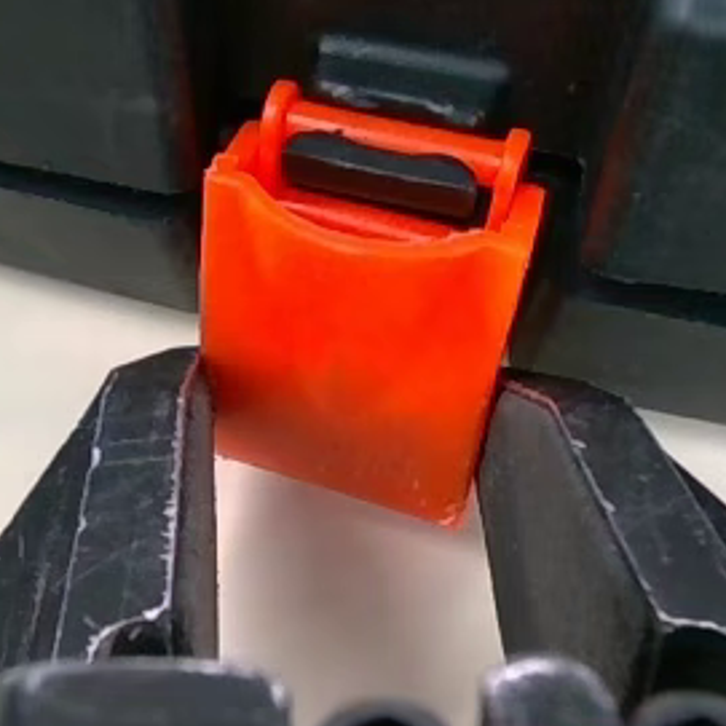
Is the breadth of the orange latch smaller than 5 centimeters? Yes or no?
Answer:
yes
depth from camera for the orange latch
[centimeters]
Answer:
8.5 centimeters
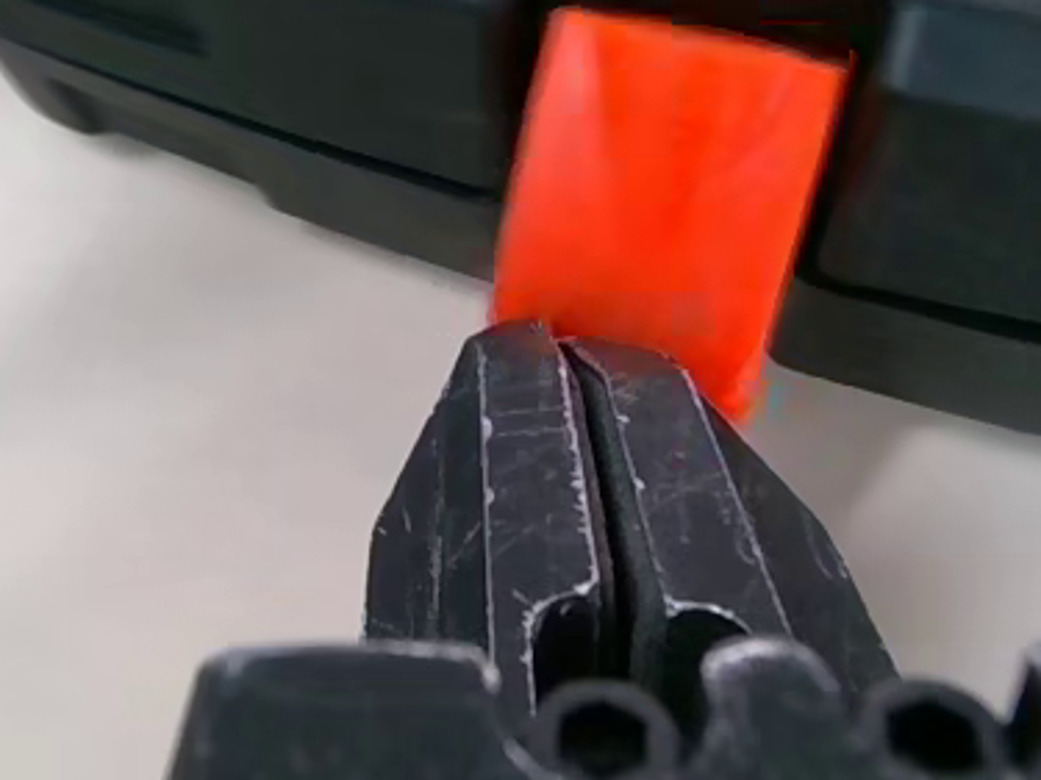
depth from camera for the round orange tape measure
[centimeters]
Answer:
9.8 centimeters
